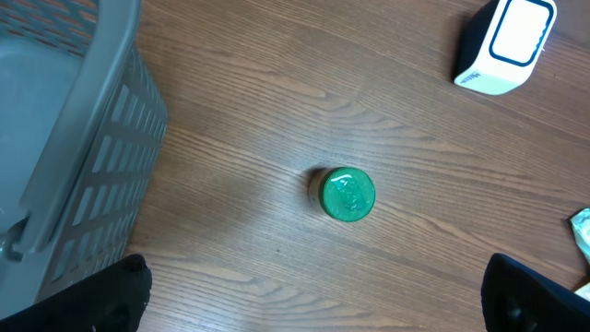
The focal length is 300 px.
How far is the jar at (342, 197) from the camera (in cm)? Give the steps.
Real span ≈ 6.2 cm
Edges: (342, 168), (342, 220)
Span in the image = 220 − 168 = 52 px
Distance from the camera = focal length × real span ÷ span in the image = 300 × 6.2 ÷ 52 = 35.8 cm
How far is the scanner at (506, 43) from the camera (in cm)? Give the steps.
Real span ≈ 11.2 cm
Edges: (465, 25), (538, 57)
Span in the image = √((538 − 465)² + (57 − 25)²) = 80 px
Distance from the camera = focal length × real span ÷ span in the image = 300 × 11.2 ÷ 80 = 42.0 cm
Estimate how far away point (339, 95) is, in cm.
44.5
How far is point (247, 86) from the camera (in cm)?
42.4
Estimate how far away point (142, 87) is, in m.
0.237
